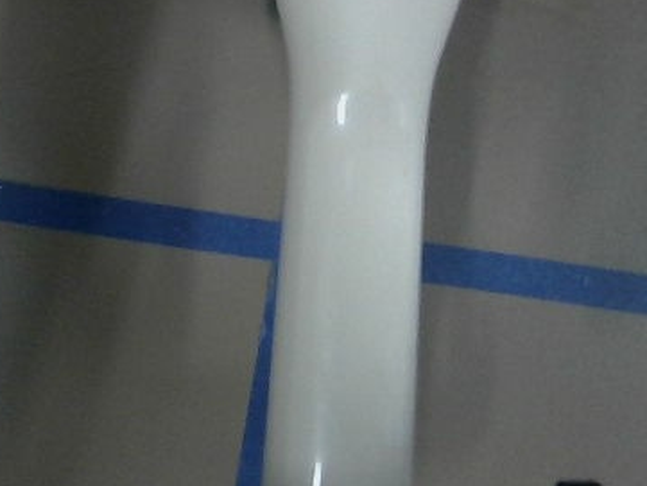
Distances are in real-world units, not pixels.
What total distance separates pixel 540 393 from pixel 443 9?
0.378 ft

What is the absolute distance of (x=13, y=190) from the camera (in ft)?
0.62

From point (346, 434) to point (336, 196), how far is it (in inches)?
1.43

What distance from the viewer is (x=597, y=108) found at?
203mm

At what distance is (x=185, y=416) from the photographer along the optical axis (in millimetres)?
207

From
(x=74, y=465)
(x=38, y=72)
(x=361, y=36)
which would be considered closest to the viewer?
(x=361, y=36)

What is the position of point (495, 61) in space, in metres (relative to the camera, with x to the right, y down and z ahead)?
(0.040, -0.042, 0.198)

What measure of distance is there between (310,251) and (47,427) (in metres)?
0.11

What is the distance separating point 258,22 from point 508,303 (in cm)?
9.1

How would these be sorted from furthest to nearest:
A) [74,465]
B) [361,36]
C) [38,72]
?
[74,465] > [38,72] > [361,36]

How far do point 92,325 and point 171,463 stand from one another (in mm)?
41

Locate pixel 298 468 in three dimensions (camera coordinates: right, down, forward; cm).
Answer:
(-0.4, 3.4, 12.8)

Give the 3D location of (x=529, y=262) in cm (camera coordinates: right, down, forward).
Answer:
(5.0, 0.5, 20.9)

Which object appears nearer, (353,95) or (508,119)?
(353,95)

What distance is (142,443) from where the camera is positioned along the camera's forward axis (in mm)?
208

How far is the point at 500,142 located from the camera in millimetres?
202

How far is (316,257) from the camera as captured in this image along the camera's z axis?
0.13 meters

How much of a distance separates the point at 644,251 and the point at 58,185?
0.14 meters

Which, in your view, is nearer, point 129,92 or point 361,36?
point 361,36

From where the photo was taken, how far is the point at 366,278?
0.431ft

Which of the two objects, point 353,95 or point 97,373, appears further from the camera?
point 97,373

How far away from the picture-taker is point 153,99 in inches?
7.47

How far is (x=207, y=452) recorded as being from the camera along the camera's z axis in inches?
8.27
